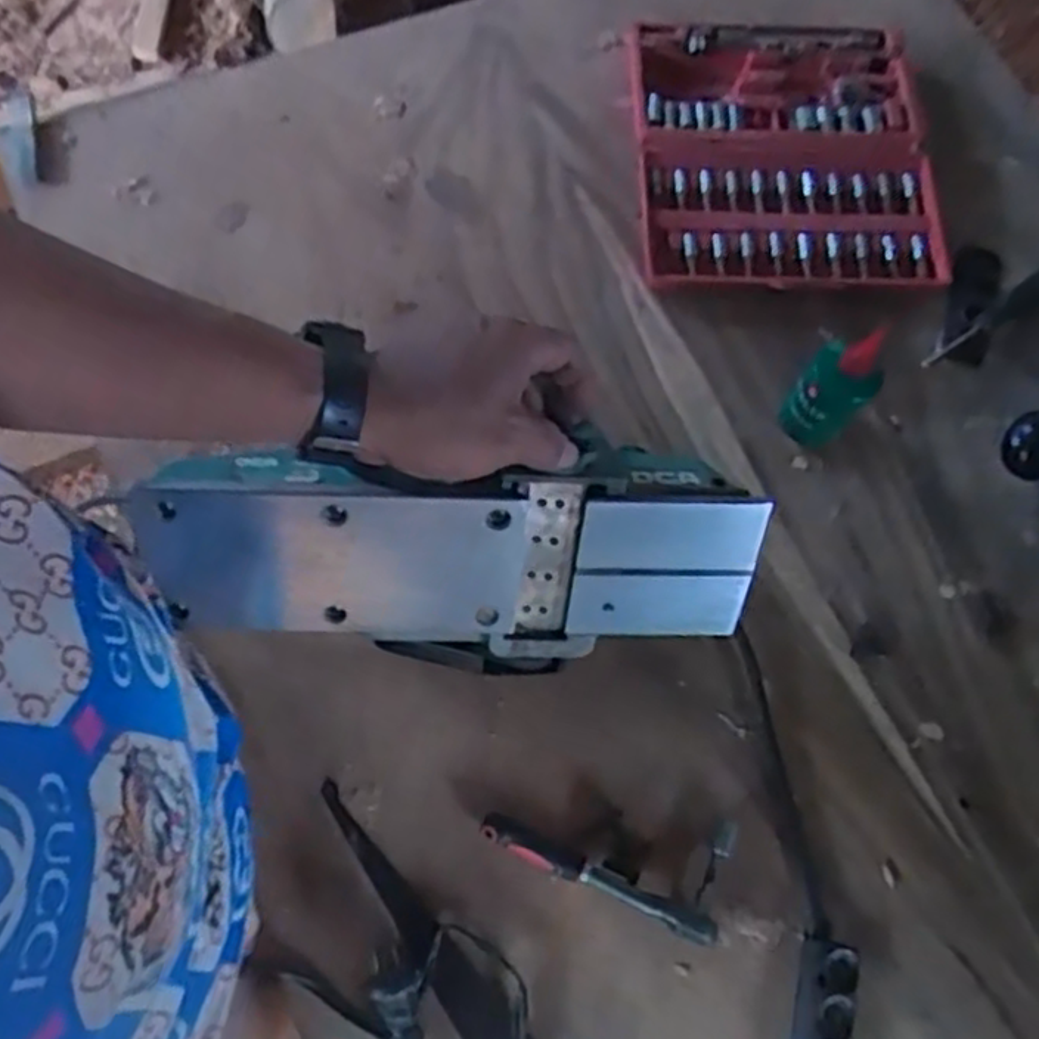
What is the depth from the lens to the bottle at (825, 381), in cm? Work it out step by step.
Edges: (884, 328), (791, 439)
True size parallel to the image plane ≈ 10.0 cm
Apparent size = sqrt((884 - 791)^2 + (439 - 328)^2) = 145 px
Focal length ≈ 940 px
Depth = focal length * true size / apparent size = 940 * 10.0 / 145 = 64.8 cm
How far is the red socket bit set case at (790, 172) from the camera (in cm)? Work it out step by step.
Edges: (637, 160), (930, 160)
True size parallel to the image plane ≈ 23.8 cm
Apparent size = 930 - 637 = 293 px
Depth = focal length * true size / apparent size = 940 * 23.8 / 293 = 76.4 cm
